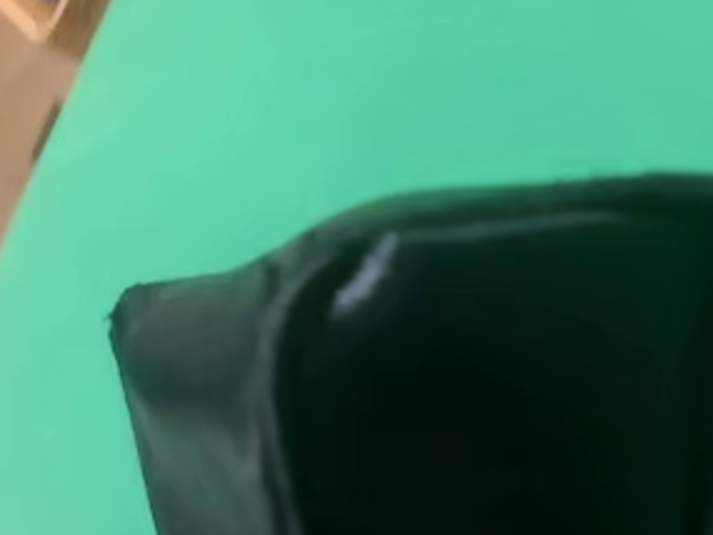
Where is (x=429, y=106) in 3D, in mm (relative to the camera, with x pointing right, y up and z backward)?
(25, 56, -520)

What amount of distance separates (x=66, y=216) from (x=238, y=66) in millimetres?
129

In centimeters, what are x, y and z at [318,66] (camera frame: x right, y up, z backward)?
(-1.4, 7.8, -58.7)

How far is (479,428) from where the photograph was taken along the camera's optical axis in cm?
8.1

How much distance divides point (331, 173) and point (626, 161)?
0.15 metres

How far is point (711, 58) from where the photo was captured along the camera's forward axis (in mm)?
421

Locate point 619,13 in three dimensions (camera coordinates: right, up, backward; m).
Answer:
(0.081, 0.078, -0.460)

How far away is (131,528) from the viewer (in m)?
0.57

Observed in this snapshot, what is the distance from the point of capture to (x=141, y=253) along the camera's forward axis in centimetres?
64.2

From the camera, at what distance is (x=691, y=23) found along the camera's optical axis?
0.43 m

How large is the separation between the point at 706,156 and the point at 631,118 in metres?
0.04

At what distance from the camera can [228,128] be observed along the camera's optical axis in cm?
62.4

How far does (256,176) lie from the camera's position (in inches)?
23.29

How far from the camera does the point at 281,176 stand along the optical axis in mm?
578

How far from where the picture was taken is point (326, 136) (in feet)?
1.85
